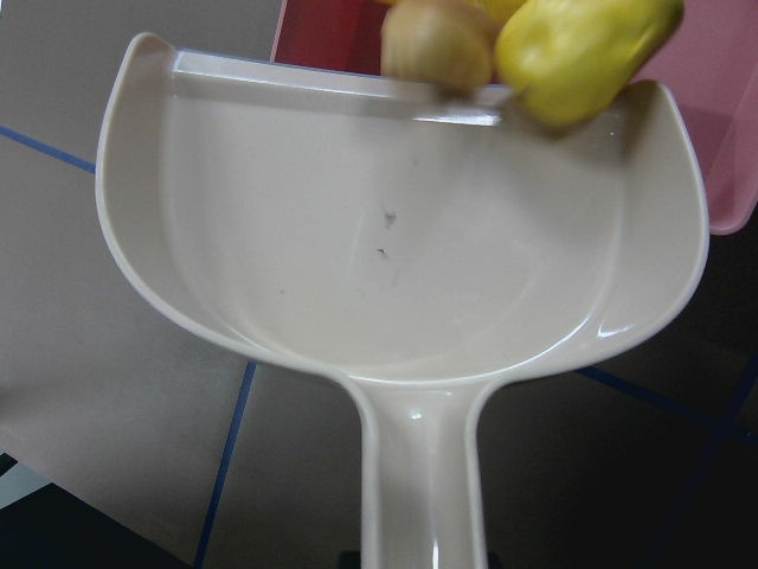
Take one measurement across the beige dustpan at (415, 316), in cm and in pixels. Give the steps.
Real size ≈ 16.7 cm
Edge pixels: (135, 289), (645, 339)
Size in the image = √((645 − 135)² + (339 − 289)²) = 512 px
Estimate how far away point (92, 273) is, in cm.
60.5
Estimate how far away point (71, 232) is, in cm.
60.6
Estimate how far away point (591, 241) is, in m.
0.241
